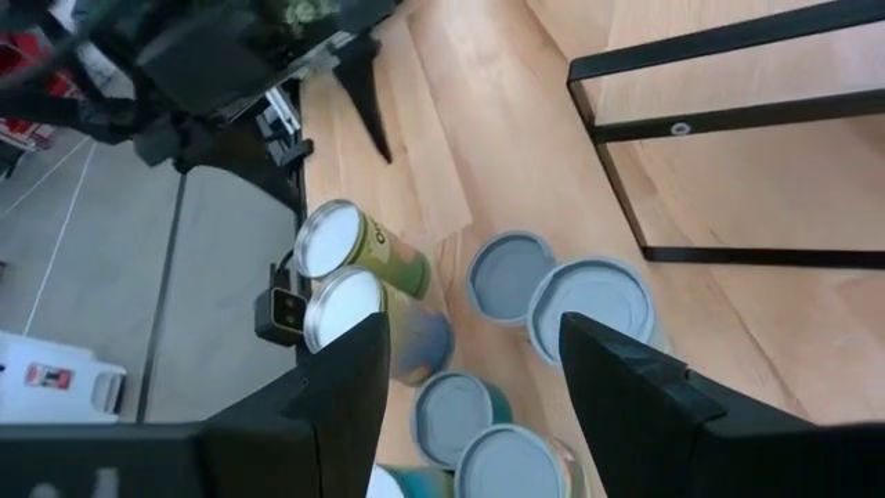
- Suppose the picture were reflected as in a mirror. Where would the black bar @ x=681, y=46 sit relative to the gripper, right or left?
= left
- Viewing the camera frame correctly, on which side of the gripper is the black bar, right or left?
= right
